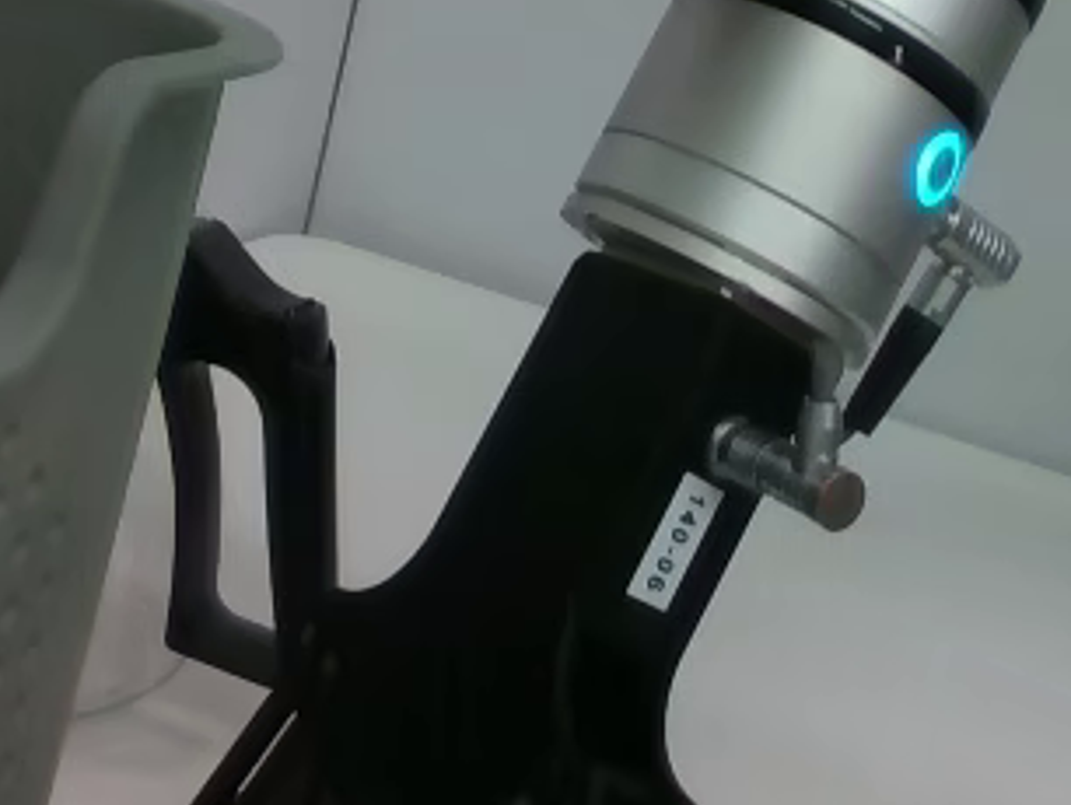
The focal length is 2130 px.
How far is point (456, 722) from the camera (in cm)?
34.0
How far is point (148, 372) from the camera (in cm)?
34.8
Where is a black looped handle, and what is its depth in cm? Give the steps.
Pixel: (239, 320)
Edge pixels: (246, 253), (246, 677)
Apparent span = 677 - 253 = 424 px
Actual span ≈ 10.2 cm
Distance from the camera = focal length * actual span / apparent span = 2130 * 10.2 / 424 = 51.2 cm
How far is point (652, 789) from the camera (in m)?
0.339
